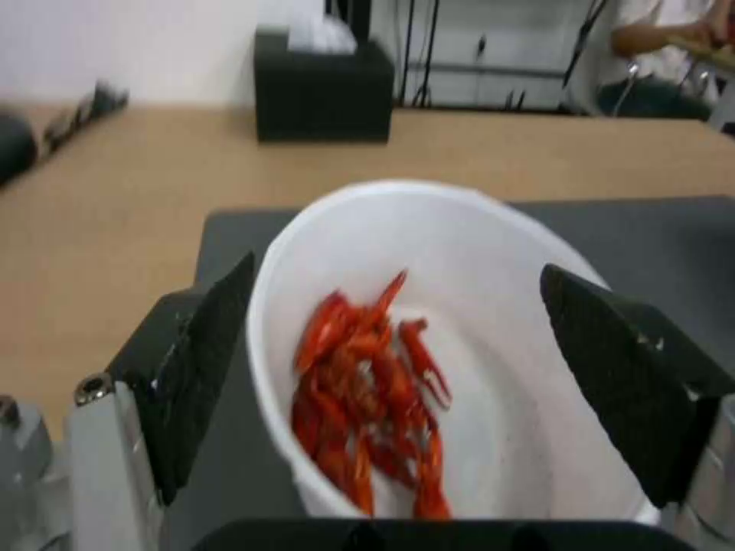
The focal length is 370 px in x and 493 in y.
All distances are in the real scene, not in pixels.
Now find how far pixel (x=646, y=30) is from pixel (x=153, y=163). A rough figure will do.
2.06 m.

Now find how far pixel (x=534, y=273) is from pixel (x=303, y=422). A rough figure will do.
0.18 m.

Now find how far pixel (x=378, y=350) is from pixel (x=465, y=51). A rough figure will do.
3.12 m.

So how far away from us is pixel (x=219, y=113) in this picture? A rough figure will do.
0.61 m.

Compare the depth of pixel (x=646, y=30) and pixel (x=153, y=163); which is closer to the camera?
Pixel (x=153, y=163).

